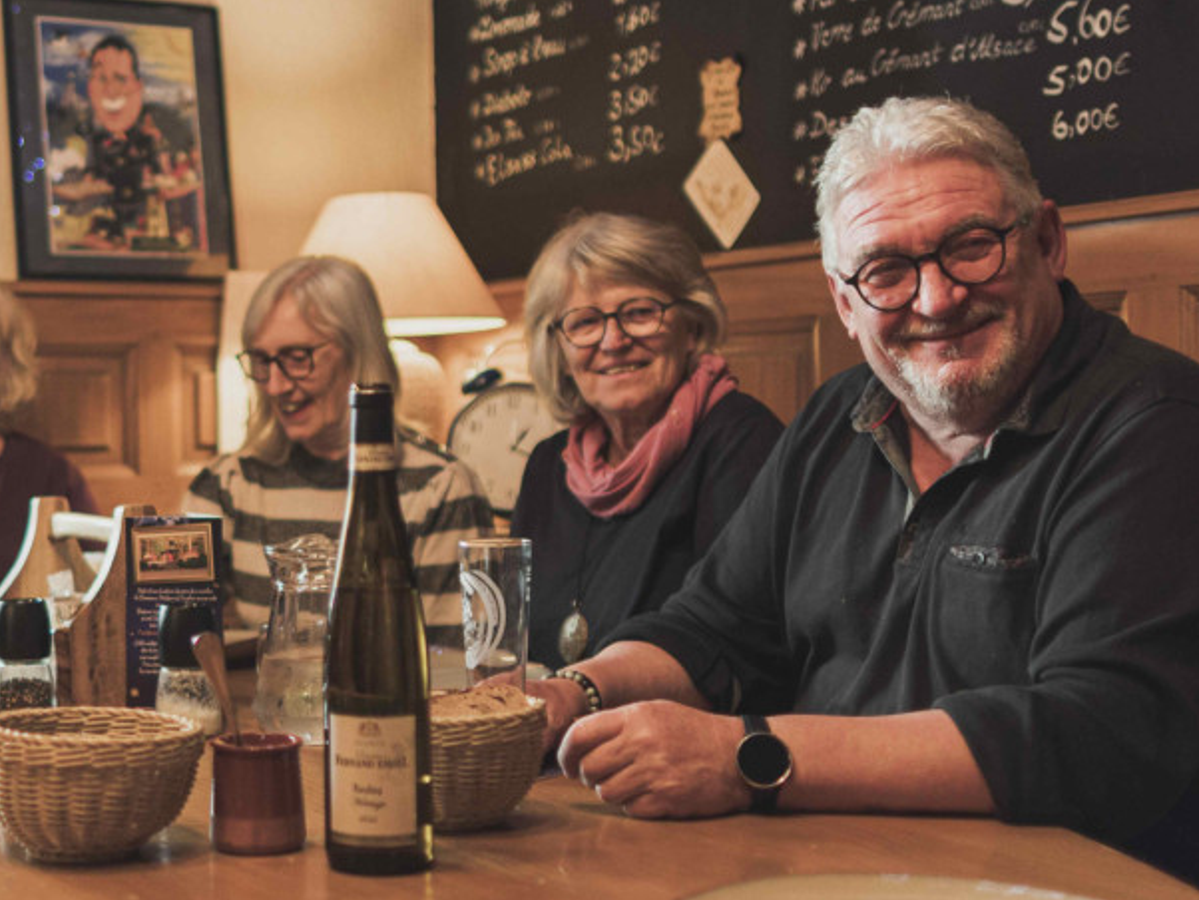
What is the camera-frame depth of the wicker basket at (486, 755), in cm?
128.1
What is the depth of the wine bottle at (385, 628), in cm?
117.9
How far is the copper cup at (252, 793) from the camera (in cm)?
123.9
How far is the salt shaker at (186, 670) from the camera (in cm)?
167.6
